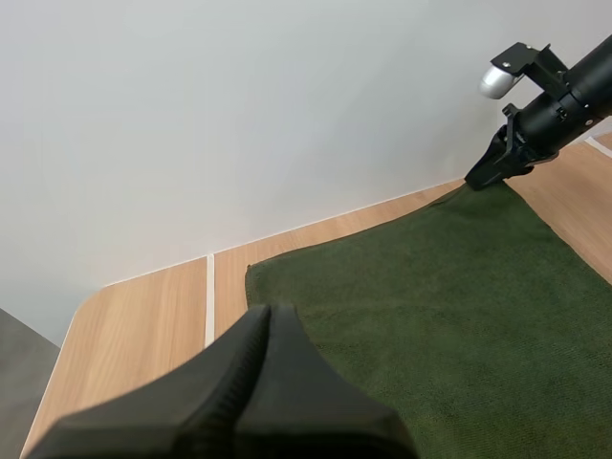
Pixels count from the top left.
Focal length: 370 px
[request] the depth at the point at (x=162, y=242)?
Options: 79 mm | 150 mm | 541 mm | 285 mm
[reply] 541 mm
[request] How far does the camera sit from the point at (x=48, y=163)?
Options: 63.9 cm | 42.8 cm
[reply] 42.8 cm
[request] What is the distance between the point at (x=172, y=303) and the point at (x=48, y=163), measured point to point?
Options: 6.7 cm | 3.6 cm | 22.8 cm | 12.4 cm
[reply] 22.8 cm
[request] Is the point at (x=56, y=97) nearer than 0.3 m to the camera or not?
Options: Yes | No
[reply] No
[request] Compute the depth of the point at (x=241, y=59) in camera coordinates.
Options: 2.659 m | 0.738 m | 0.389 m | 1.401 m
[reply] 0.389 m
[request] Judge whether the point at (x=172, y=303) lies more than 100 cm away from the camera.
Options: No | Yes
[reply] No
